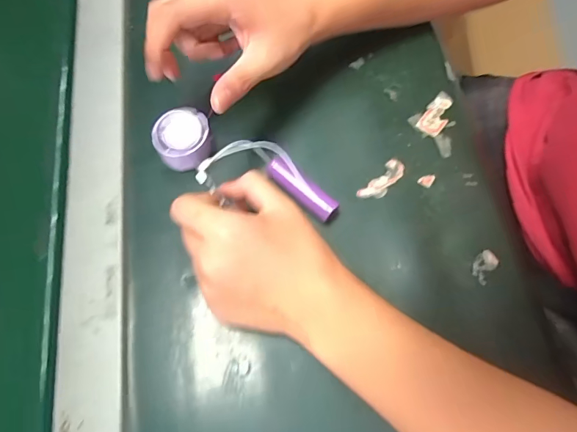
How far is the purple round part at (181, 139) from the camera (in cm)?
36.1
